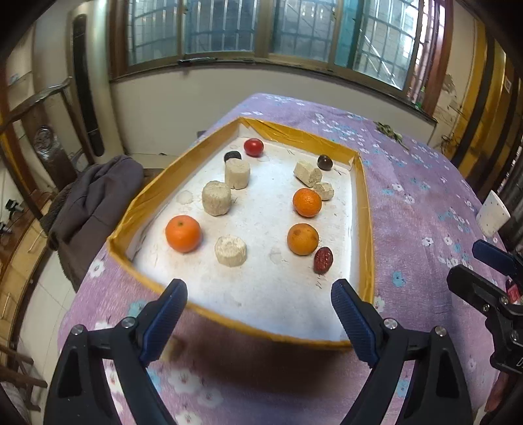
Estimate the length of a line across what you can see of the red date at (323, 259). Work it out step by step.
Physical span ≈ 2.7 cm
Opposite edges: (323, 246), (323, 274)
Span in the image = 274 − 246 = 28 px
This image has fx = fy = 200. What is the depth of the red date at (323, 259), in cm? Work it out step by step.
Depth = focal length × physical span ÷ span in the image = 200 × 2.7 ÷ 28 = 19.3 cm
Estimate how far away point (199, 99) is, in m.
1.232
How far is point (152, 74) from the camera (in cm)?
107.2
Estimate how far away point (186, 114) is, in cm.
132.9
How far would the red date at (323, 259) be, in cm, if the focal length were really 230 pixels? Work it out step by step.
Depth = focal length × physical span ÷ span in the image = 230 × 2.7 ÷ 28 = 22.2 cm
